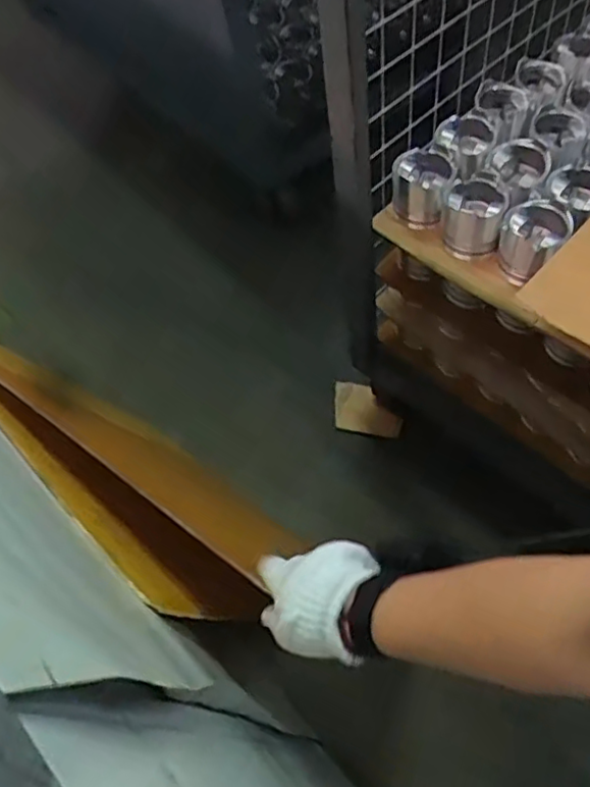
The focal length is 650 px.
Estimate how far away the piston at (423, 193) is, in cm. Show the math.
Endpoints: (423, 148), (423, 229)
True span ≈ 11.7 cm
Span in pixels = 229 - 148 = 81 px
Distance from the camera = focal length · true span / span in pixels = 650 · 11.7 / 81 = 93.9 cm
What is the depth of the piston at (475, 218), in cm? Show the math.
Endpoints: (472, 177), (472, 259)
True span ≈ 11.7 cm
Span in pixels = 259 - 177 = 82 px
Distance from the camera = focal length · true span / span in pixels = 650 · 11.7 / 82 = 92.7 cm
